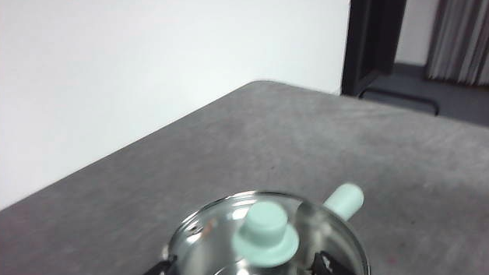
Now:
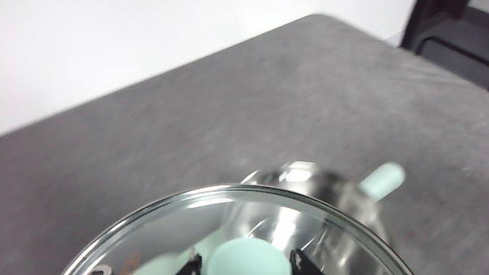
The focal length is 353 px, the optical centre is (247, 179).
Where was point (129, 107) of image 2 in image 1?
[72, 194]
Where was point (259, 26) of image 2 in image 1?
[200, 98]
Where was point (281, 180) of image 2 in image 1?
[227, 222]
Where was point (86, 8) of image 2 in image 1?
[13, 102]
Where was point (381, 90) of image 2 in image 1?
[326, 132]
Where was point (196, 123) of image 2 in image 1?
[145, 195]
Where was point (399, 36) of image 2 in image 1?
[338, 91]
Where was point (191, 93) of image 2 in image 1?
[138, 168]
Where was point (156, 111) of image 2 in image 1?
[101, 192]
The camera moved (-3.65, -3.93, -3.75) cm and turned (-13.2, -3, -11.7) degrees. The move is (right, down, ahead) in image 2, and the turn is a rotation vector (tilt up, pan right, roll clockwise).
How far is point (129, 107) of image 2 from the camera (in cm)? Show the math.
Match in image 1: (72, 194)
Lens distortion: small
Without the rotation = (72, 194) rotated by (13.2, 3, 11.7) degrees = (99, 79)
Parallax in x = 99 - 129 = -30 px
Pixels from centre = 99 - 247 = -148 px
Depth = (focal length * move right - pixels from centre * move ahead) / parallax = (353 * (-3.65) - (-148) * (-3.75)) / (-30) = (-1288.45 - 555) / (-30) = -1843.45 / (-30) = 61.4 cm
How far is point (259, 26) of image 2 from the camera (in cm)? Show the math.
Match in image 1: (200, 98)
Lens distortion: small
Without the rotation = (200, 98) rotated by (13.2, 3, 11.7) degrees = (243, 0)
Parallax in y = 0 - 26 = -26 px
Pixels from centre = 0 - 179 = -179 px
Depth = (focal length * move down - pixels from centre * move ahead) / parallax = (353 * (-3.93) - (-179) * (-3.75)) / (-26) = (-1387.29 - 671.25) / (-26) = -2058.54 / (-26) = 79.2 cm
